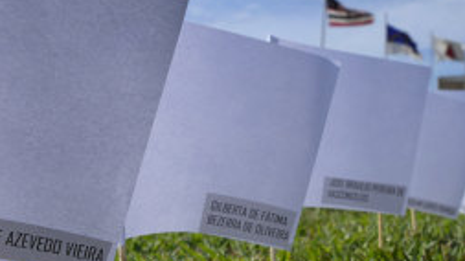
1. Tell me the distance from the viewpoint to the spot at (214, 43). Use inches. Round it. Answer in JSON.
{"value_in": 28}
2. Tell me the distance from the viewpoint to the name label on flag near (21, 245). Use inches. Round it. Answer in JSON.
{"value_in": 21}
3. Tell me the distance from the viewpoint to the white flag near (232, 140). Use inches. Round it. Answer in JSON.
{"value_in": 29}
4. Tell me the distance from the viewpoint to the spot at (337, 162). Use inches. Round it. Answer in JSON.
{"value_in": 38}
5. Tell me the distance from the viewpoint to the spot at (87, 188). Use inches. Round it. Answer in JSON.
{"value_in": 22}
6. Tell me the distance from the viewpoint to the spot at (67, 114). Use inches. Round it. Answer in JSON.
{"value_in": 21}
